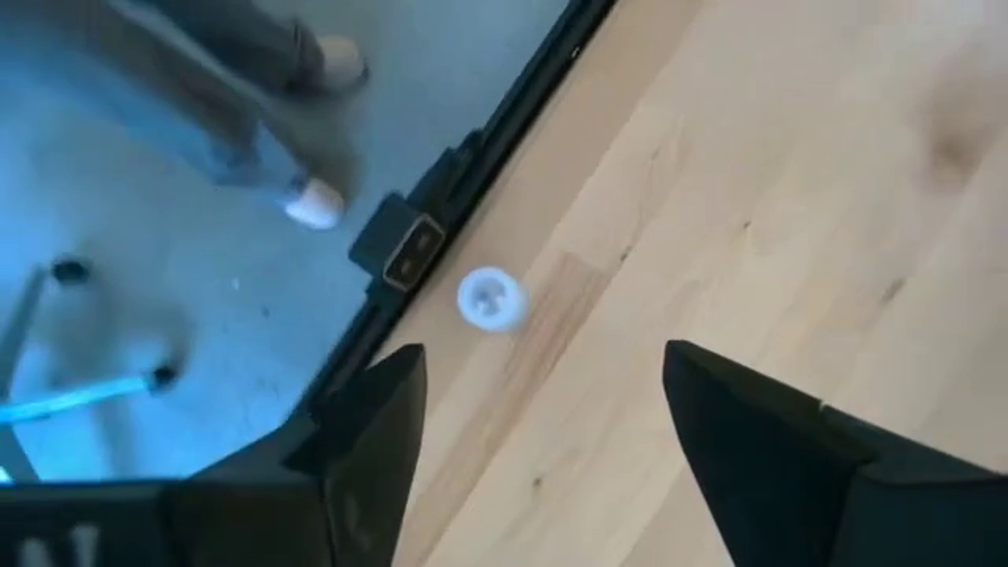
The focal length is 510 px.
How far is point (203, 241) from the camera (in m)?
1.323
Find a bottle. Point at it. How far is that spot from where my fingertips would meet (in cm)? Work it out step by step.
Where the fingertips would meet: at (553, 365), depth ≈ 10.9 cm
Bottle: at (490, 296), depth ≈ 26.7 cm
Ahead = object depth - fingertip depth = 26.7 - 10.9 = 15.8 cm
Right of the fingertips ≈ -1.8 cm
Down from the fingertips ≈ -0.9 cm
Total distance = √(ahead² + right² + down²) = √(15.8² + (-1.8)² + (-0.9)²) = 15.9 cm
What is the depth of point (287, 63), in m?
1.169
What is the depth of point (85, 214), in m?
1.381
